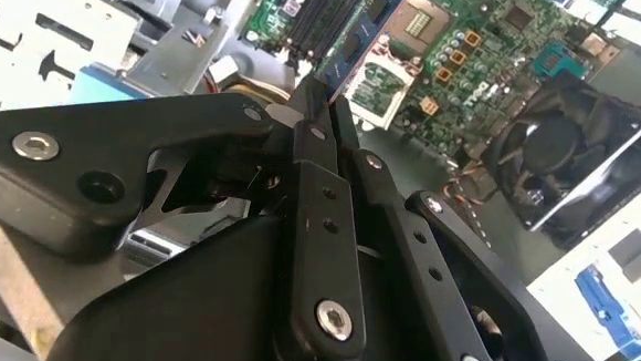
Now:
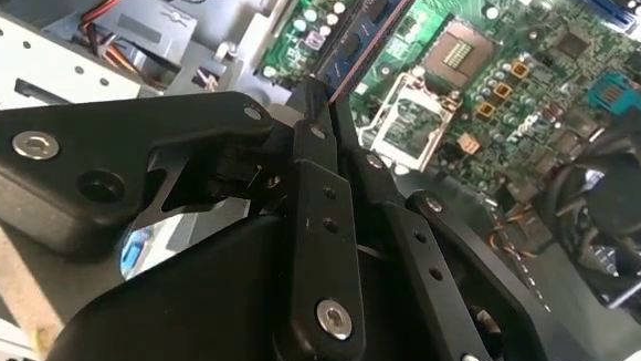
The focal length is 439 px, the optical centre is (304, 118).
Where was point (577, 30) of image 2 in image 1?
[522, 4]
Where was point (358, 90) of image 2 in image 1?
[330, 54]
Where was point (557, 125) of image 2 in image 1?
[506, 90]
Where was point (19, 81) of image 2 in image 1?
[39, 15]
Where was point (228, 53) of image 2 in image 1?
[215, 17]
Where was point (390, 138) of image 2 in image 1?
[359, 100]
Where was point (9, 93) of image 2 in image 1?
[31, 25]
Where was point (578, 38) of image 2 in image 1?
[523, 11]
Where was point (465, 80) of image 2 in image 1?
[425, 47]
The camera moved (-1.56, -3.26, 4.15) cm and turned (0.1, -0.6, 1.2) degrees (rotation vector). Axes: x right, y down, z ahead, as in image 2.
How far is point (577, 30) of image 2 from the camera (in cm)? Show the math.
Match in image 1: (522, 4)
Lens distortion: small
With the camera's turn undone = (522, 4) rotated by (-0.1, 0.6, -1.2) degrees = (525, 0)
Shift in x = 525 - 577 = -52 px
Pixels from centre = 525 - 304 = 221 px
Depth = (focal length * move right - pixels from centre * move ahead) / shift = (439 * (-1.56) - 221 * 4.15) / (-52) = (-684.84 - 917.15) / (-52) = -1601.99 / (-52) = 30.8 cm
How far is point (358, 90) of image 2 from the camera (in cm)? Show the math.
Match in image 1: (330, 54)
Lens distortion: small
With the camera's turn undone = (330, 54) rotated by (-0.1, 0.6, -1.2) degrees = (333, 54)
Shift in y = 54 - 90 = -36 px
Pixels from centre = 54 - 118 = -64 px
Depth = (focal length * move down - pixels from centre * move ahead) / shift = (439 * (-3.26) - (-64) * 4.15) / (-36) = (-1431.14 - (-265.6)) / (-36) = -1165.54 / (-36) = 32.4 cm
